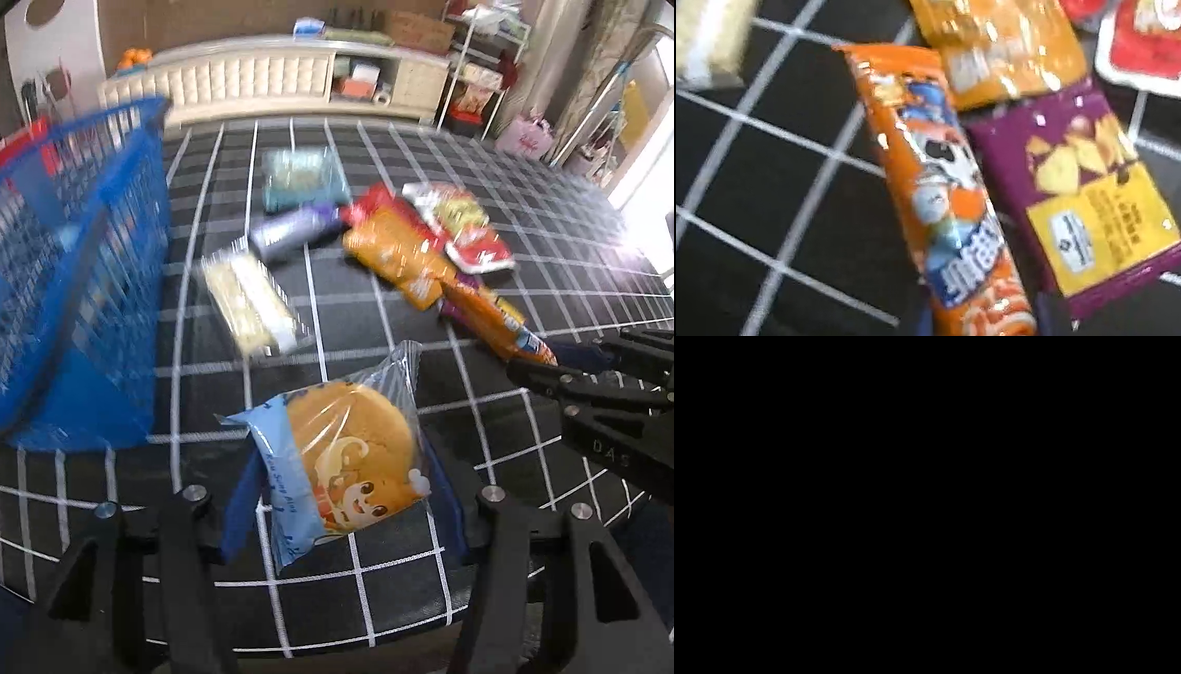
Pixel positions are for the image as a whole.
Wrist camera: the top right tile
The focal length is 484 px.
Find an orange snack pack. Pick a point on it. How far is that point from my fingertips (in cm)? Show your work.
Where the fingertips would meet: pixel (988, 311), depth ~ 12.9 cm
Orange snack pack: pixel (947, 209), depth ~ 11.4 cm
Forward = object depth - fingertip depth = 11.4 - 12.9 = -1.5 cm
Right of the fingertips ~ -1.0 cm
Down from the fingertips ~ -2.9 cm
Total distance = sqrt(forward**2 + right**2 + down**2) = sqrt((-1.5)**2 + (-1.0)**2 + (-2.9)**2) = 3.4 cm
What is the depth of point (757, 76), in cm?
19.1
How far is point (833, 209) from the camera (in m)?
0.168
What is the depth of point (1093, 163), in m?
0.163
